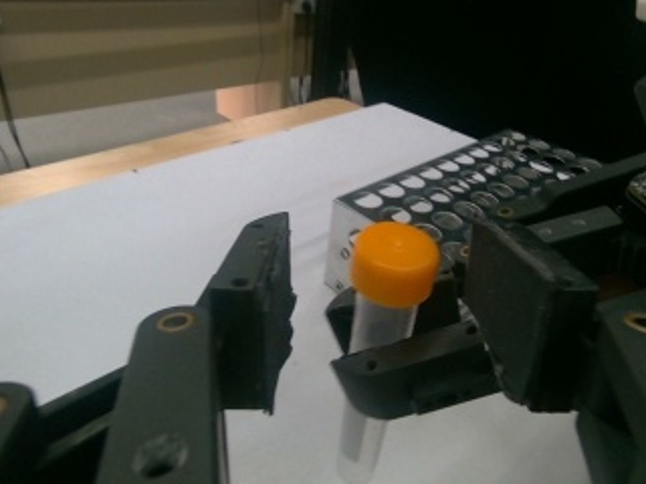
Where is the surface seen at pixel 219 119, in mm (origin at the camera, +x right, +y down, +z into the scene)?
(-532, -627, 2261)

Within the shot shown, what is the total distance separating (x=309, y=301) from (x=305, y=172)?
0.649ft

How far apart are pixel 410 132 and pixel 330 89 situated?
1.060 m

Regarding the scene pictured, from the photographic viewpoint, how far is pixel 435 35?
3.940ft

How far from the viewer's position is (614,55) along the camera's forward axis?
0.853 meters

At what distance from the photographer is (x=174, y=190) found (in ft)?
1.380

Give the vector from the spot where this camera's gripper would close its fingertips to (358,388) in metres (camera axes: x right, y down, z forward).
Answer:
(-0.004, 0.036, 0.004)

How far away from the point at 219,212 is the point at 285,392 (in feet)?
0.646

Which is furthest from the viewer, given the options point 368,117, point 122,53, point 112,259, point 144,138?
point 144,138

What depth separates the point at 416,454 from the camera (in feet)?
0.747

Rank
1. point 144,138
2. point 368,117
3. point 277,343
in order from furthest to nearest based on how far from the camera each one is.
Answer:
1. point 144,138
2. point 368,117
3. point 277,343

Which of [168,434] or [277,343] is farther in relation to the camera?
[277,343]

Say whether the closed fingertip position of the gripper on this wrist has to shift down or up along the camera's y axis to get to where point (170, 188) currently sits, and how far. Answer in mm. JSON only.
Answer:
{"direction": "up", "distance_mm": 53}

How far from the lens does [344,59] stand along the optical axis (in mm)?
1532

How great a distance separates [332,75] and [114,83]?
72.7 cm

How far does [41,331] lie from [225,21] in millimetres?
1543

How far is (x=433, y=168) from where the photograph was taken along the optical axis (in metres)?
0.339

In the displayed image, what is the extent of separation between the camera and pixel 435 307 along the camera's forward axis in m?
0.148

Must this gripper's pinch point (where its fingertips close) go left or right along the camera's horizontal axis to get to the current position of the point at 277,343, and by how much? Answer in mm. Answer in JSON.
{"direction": "left", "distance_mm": 22}

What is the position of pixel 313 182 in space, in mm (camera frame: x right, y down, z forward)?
(-9, -62, 456)

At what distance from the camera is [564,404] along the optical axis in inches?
3.13

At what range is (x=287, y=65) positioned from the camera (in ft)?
5.852

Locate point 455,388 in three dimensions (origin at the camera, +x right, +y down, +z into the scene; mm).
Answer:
(35, 39, 115)

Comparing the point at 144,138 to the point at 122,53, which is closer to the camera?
the point at 122,53

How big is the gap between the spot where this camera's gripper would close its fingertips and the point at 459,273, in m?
0.057

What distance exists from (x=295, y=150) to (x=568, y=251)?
16.09 inches

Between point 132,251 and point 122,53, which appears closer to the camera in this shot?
point 132,251
